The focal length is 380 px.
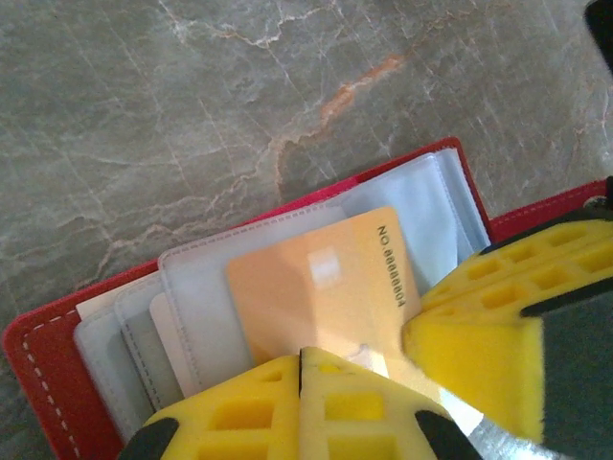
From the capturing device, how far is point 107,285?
0.278 ft

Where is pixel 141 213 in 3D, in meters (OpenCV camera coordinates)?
(-0.039, -0.004, 0.092)

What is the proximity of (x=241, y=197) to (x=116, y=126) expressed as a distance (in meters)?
0.036

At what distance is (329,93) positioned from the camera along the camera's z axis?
5.10 inches

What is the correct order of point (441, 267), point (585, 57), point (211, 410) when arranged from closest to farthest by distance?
point (211, 410) → point (441, 267) → point (585, 57)

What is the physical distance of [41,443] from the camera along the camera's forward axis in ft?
0.248

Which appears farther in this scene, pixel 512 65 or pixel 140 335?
pixel 512 65

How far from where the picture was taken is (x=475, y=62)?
18.2 cm

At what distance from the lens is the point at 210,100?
0.105 m

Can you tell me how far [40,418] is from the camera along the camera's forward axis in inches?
2.96

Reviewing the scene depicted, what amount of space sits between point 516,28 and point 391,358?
204 mm

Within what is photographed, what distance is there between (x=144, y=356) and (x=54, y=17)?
81 mm

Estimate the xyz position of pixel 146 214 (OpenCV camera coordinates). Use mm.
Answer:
(-38, -4, 92)

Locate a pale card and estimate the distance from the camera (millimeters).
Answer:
[161,320], 83 millimeters

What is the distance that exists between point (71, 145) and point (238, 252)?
0.149 ft

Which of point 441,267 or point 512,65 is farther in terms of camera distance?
point 512,65

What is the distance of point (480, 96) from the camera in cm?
18.0

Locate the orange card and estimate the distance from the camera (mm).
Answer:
(317, 287), 99 mm

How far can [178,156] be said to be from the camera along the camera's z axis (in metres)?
0.098
